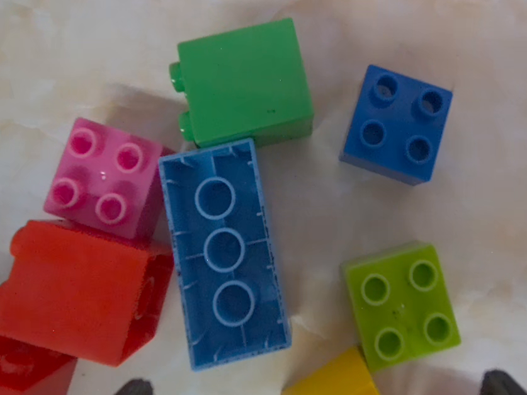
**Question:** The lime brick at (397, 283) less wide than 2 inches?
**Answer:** Yes

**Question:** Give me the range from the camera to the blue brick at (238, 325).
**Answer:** 5.3 inches

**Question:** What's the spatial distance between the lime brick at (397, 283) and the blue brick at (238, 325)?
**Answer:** 2.1 inches

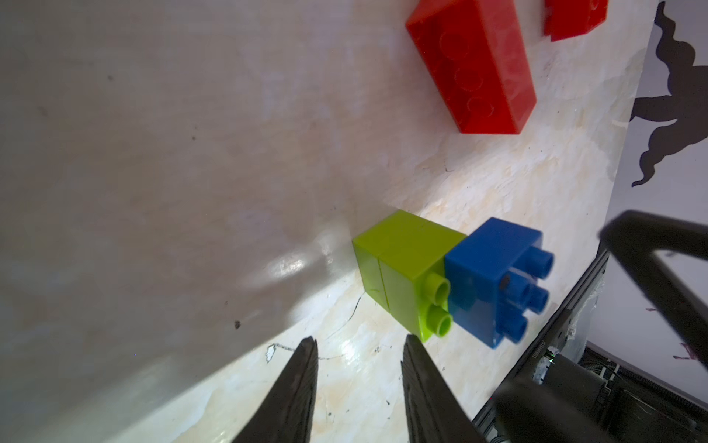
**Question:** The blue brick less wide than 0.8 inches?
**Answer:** No

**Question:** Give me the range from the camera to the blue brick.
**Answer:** 3.3 inches

